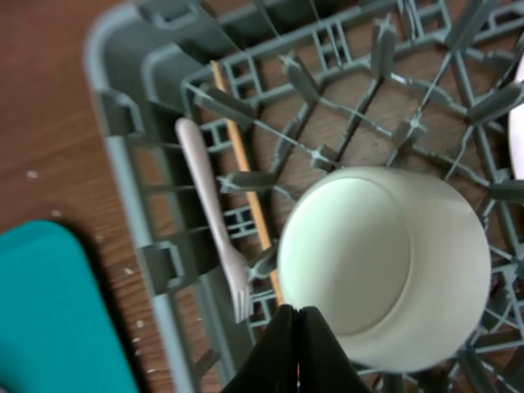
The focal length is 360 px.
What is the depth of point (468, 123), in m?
0.249
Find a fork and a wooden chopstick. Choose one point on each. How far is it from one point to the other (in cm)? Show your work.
Fork: at (233, 261), depth ≈ 26.5 cm
Wooden chopstick: at (240, 153), depth ≈ 26.5 cm
Offset in the image plane ≈ 8.1 cm
Depth offset = 26.5 − 26.5 = 0.0 cm
Total distance = √(offset in the image plane² + depth offset²) = √(8.1² + 0.0²) = 8.1 cm
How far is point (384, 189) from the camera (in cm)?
16.7
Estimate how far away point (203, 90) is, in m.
0.203
